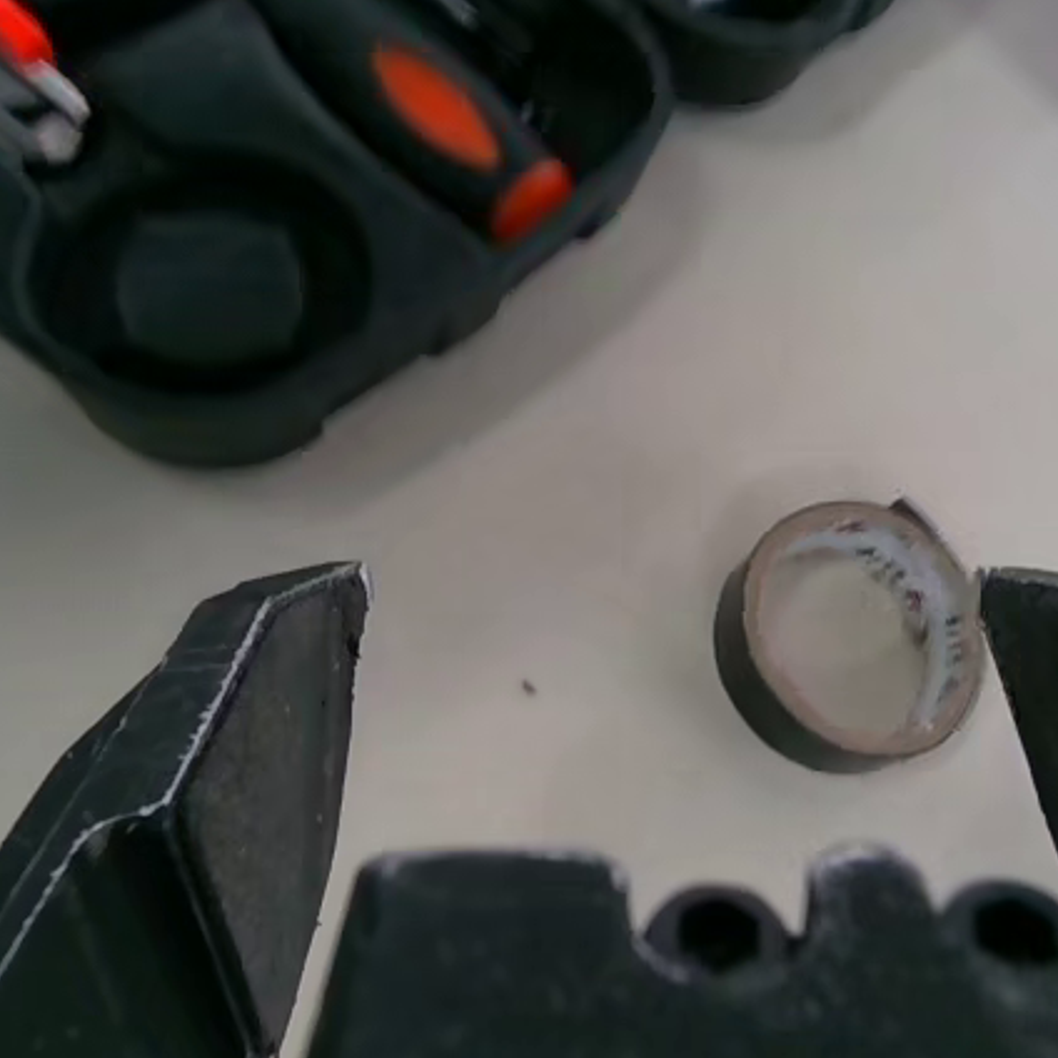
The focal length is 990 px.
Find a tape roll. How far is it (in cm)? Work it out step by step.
Position in the image: (884, 540)
Opposite edges: (831, 502), (863, 770)
Apparent size = sqrt((863 - 831)**2 + (770 - 502)**2) = 270 px
Actual size ~ 5.4 cm
Depth = focal length * actual size / apparent size = 990 * 5.4 / 270 = 19.8 cm
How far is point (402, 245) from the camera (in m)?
0.192
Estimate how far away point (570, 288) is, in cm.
22.6
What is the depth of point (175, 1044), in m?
0.063
